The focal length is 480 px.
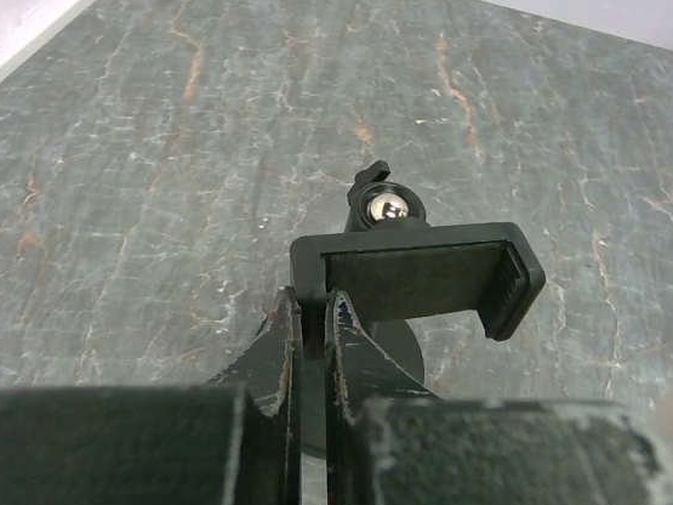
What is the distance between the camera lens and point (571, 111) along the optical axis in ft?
1.54

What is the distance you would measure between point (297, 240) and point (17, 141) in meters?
0.37

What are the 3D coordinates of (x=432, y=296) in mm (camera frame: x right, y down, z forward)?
(31, 14, 156)

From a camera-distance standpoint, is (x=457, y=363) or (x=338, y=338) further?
(x=457, y=363)

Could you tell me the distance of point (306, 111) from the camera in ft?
1.44

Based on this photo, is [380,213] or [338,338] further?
[380,213]

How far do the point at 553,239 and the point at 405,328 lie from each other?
15.6cm

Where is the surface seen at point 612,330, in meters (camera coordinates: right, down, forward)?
(0.200, 0.057, 0.348)

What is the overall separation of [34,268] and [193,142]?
0.525 feet

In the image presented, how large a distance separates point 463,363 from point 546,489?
1.014 feet

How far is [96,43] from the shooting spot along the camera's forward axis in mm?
466

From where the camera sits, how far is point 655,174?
43.3 centimetres

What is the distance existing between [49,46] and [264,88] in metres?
0.22

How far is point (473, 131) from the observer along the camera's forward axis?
0.44 m

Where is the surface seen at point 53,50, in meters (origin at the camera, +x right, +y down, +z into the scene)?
(-0.281, -0.200, 0.456)

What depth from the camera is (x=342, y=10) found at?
0.53 metres

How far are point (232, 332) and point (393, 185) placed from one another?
192 millimetres

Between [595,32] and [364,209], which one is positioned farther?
[595,32]

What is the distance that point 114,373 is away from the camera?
30.1 cm

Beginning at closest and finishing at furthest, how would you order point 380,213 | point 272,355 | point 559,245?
point 272,355 < point 380,213 < point 559,245

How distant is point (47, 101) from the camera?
0.42 m

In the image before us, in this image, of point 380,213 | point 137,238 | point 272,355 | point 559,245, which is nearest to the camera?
point 272,355

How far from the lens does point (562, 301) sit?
356mm
